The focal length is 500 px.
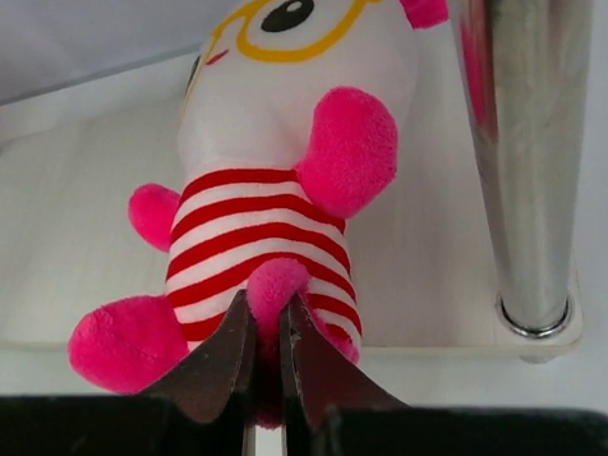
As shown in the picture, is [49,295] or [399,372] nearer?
[399,372]

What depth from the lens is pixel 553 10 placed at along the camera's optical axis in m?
0.079

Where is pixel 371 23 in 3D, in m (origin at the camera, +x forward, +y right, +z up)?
(0.189, 0.025, 0.077)

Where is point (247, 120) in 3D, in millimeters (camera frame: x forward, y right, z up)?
(182, -21, 39)

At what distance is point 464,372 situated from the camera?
281 mm

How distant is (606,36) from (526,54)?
0.322 m

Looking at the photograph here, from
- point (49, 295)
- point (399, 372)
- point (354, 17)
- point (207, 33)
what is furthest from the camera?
point (207, 33)

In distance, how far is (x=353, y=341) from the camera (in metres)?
0.161

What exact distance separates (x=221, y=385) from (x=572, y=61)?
0.082 metres

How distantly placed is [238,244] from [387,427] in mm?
131

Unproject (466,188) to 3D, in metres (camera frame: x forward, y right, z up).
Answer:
(0.263, 0.084, 0.020)

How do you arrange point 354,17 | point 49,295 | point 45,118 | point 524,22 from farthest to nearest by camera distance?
point 45,118, point 49,295, point 354,17, point 524,22

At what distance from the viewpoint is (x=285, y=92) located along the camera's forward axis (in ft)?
0.598

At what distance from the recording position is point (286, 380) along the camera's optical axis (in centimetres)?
8.5

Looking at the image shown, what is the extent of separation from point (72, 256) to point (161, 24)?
0.293 m

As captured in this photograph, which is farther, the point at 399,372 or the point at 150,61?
the point at 150,61

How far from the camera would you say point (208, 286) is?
0.160 meters

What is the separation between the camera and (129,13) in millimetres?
522

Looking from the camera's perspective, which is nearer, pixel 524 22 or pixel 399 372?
pixel 524 22

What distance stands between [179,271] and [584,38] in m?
0.132

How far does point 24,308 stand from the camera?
357mm

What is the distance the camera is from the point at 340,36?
0.609 ft

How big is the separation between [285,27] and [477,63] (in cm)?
11.9
